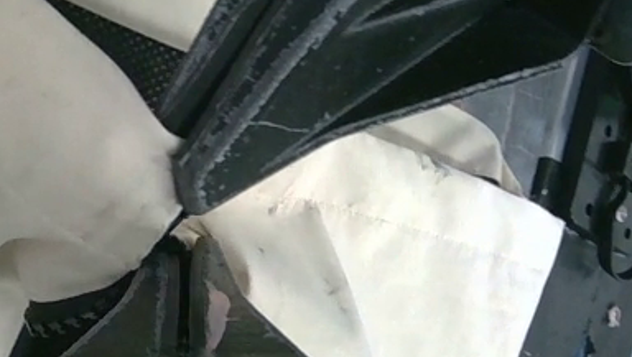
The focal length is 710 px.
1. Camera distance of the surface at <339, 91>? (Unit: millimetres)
120 mm
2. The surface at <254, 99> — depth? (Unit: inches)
4.0 in
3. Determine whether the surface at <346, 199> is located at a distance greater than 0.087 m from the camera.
yes
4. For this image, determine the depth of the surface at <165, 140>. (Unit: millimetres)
108 mm
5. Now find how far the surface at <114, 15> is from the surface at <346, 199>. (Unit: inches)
3.4 in
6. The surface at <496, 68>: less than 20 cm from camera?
yes
